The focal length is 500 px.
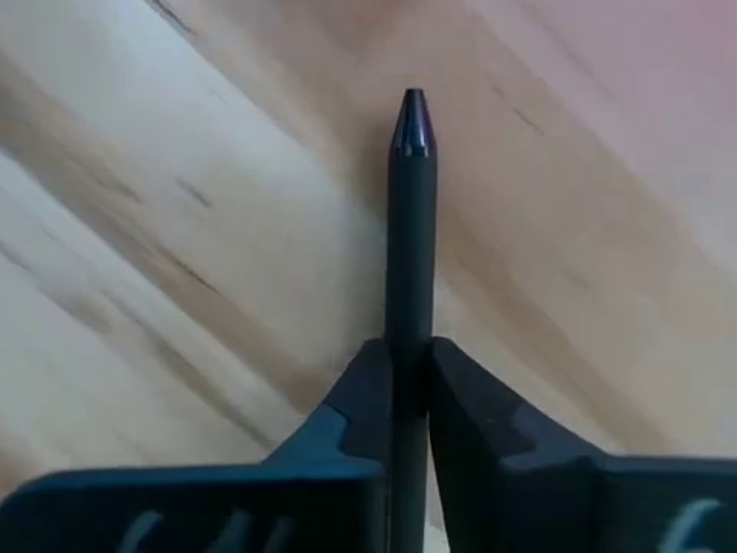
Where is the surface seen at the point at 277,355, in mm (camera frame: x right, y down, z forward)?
(-20, 18, 112)

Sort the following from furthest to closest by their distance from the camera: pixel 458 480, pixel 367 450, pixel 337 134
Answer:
1. pixel 337 134
2. pixel 458 480
3. pixel 367 450

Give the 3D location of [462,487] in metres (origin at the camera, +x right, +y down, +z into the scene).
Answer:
(0.015, 0.034, 0.081)

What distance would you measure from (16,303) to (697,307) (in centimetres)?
15.1

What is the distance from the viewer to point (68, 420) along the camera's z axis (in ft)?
0.374

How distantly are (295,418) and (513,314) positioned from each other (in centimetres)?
5.5

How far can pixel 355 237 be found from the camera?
107mm

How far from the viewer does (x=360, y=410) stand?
73mm

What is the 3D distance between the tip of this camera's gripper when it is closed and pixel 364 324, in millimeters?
14

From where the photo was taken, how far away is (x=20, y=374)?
0.368 ft

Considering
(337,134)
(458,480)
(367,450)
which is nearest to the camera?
(367,450)

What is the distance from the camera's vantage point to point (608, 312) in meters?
0.110

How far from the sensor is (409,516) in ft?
0.354

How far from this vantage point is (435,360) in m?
0.097

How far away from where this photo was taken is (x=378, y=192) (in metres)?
0.106

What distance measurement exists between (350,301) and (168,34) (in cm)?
6.6

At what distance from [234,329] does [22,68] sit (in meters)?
0.069

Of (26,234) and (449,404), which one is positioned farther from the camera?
(26,234)

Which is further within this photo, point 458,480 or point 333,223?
point 333,223

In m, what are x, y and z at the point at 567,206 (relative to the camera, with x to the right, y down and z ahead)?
(0.042, -0.015, 0.106)

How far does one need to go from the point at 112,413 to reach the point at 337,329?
0.183ft

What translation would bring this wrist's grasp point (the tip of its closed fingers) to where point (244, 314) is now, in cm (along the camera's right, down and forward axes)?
(-3.7, -1.1, 0.1)

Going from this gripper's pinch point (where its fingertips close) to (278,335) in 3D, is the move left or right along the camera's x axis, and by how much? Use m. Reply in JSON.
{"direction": "left", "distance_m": 0.030}

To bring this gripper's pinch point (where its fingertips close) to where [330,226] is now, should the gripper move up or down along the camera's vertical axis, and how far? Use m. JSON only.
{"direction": "up", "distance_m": 0.029}

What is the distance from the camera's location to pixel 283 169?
105 mm

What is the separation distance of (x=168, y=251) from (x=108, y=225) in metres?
0.014
